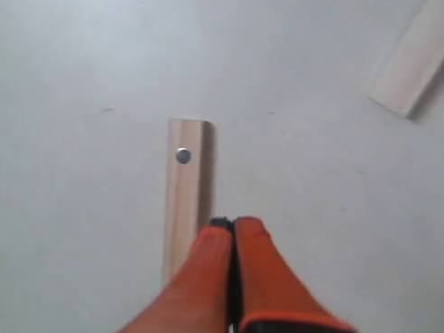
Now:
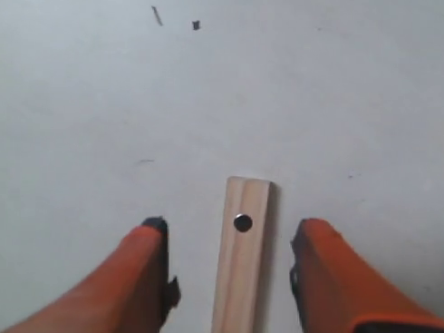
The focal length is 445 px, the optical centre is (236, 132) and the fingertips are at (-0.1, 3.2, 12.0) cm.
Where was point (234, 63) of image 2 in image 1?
[170, 23]
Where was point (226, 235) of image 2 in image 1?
[171, 168]
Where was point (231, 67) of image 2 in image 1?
[168, 26]
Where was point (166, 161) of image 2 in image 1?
[121, 108]
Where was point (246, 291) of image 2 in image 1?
[187, 214]
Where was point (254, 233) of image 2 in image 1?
[192, 165]
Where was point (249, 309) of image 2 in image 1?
[191, 229]
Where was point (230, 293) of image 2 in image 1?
[176, 218]
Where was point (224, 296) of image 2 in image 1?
[171, 220]
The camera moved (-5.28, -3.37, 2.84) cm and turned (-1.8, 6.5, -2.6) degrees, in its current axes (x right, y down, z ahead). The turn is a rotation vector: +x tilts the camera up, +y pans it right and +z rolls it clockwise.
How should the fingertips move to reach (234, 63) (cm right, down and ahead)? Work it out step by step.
Same point in image 1: (170, 23)
Lens distortion: small
Corrected for the turn = (170, 23) rotated by (1.8, -6.5, 2.6) degrees = (122, 1)
Shift in x = 122 - 234 = -112 px
Pixels from centre = 122 - 236 = -114 px
Depth = (focal length × move right - pixels from centre × move ahead) / shift = (445 × (-5.28) - (-114) × 2.84) / (-112) = (-2349.6 - (-323.76)) / (-112) = -2025.84 / (-112) = 18.1 cm
Right of the camera = (x - centre x) × depth / focal length = (234 - 236) × 18.1 / 445 = -0.1 cm
Down from the camera = (y - centre y) × depth / focal length = (63 - 132) × 18.1 / 445 = -2.8 cm
Offset = (right, down, depth) - fingertips = (-0.1, -2.8, 18.1) - (-0.1, 3.2, 12.0) = (0.0, -6.0, 6.1) cm
Between the fingers? no
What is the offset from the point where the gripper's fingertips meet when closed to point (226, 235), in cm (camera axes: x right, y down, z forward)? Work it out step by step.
Same point in image 1: (171, 168)
Lens distortion: small
Corrected for the turn = (171, 168) rotated by (1.8, -6.5, 2.6) degrees = (117, 150)
Shift in x = 117 - 226 = -109 px
Pixels from centre = 117 - 236 = -119 px
Depth = (focal length × move right - pixels from centre × move ahead) / shift = (445 × (-5.28) - (-119) × 2.84) / (-109) = (-2349.6 - (-337.96)) / (-109) = -2011.64 / (-109) = 18.5 cm
Right of the camera = (x - centre x) × depth / focal length = (226 - 236) × 18.5 / 445 = -0.4 cm
Down from the camera = (y - centre y) × depth / focal length = (235 - 132) × 18.5 / 445 = 4.3 cm
Offset = (right, down, depth) - fingertips = (-0.4, 4.3, 18.5) - (-0.1, 3.2, 12.0) = (-0.3, 1.1, 6.5) cm
Between the fingers? no
